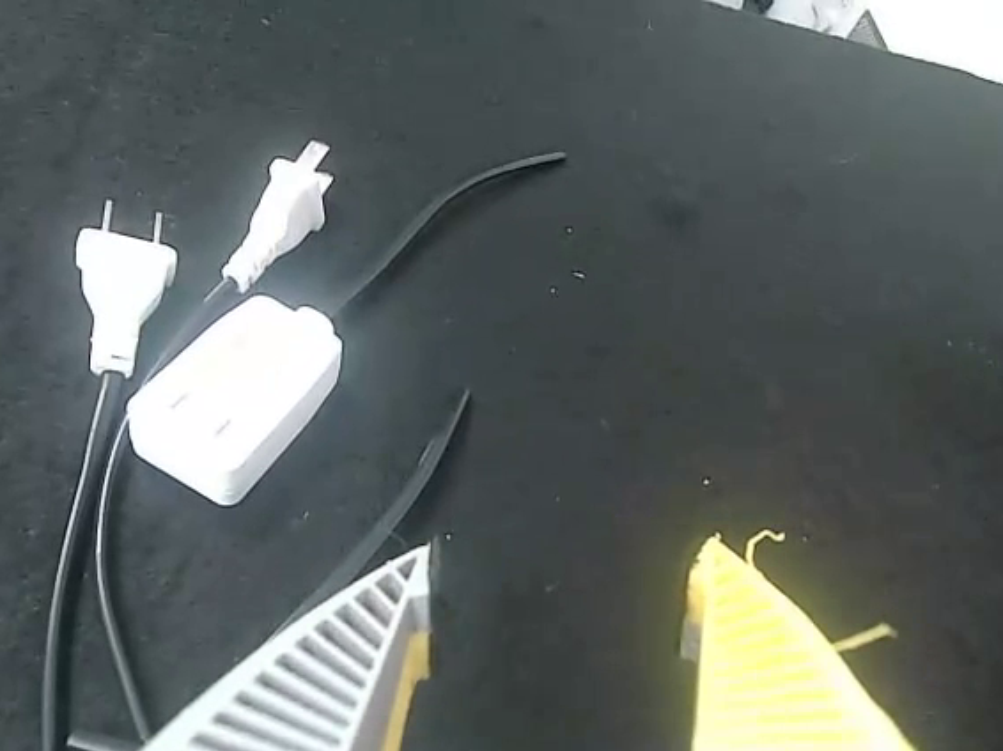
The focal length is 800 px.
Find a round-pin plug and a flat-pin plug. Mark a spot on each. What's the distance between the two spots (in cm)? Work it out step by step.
Round-pin plug: pixel (123, 284), depth ≈ 20.8 cm
Flat-pin plug: pixel (284, 209), depth ≈ 22.9 cm
Difference in the image plane ≈ 4.3 cm
Depth difference = 22.9 - 20.8 = 2.1 cm
Straight-line distance = √(difference in the image plane² + depth difference²) = √(4.3² + 2.1²) = 4.8 cm
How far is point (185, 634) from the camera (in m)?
0.176
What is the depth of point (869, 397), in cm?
27.0
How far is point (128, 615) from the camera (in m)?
0.175
